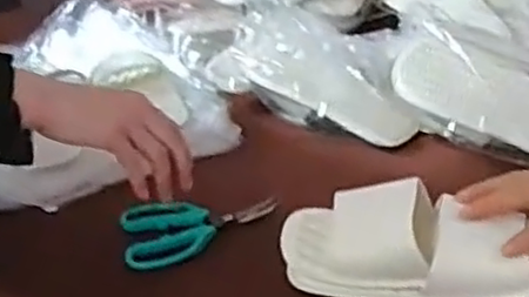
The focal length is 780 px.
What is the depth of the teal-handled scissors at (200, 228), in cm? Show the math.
Opposite edges: (119, 223), (277, 206)
Actual size across the line of sight ≈ 14.9 cm
Size in the image = √((277 − 119)² + (223 − 206)²) = 159 px
Distance from the camera = focal length × actual size / size in the image = 780 × 14.9 / 159 = 73.1 cm
